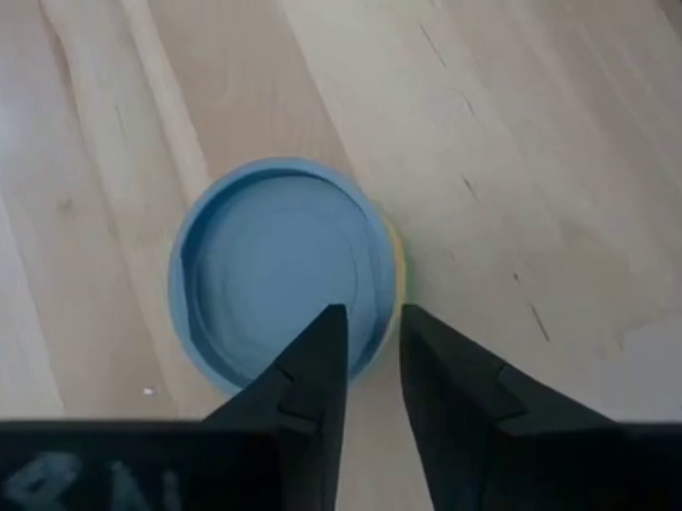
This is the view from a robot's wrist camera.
- I want to know how far the surface at (350, 47) is from the camera. A rough figure will do. Spell it out.
- fifteen centimetres
- Which one's further back, the surface at (88, 162) or the surface at (202, 219)?
- the surface at (88, 162)
- Is the surface at (90, 399) less than 40 centimetres from the camera? Write 1 for yes and 0 for no.
- 1
